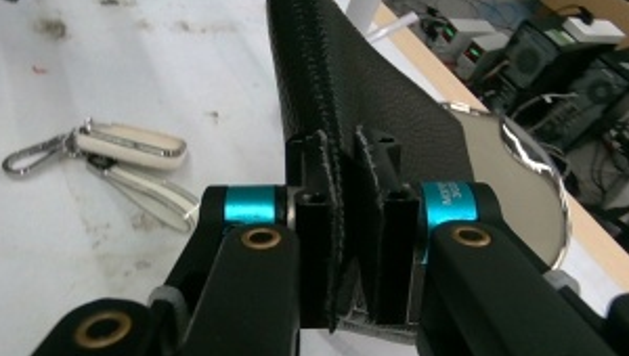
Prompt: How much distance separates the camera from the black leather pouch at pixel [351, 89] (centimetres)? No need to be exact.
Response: Around 15 centimeters

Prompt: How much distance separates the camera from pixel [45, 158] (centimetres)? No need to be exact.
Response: Around 29 centimeters

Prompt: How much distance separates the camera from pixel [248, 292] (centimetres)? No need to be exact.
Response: Around 6 centimeters

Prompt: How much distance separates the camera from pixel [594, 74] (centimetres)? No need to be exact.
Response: Around 159 centimeters

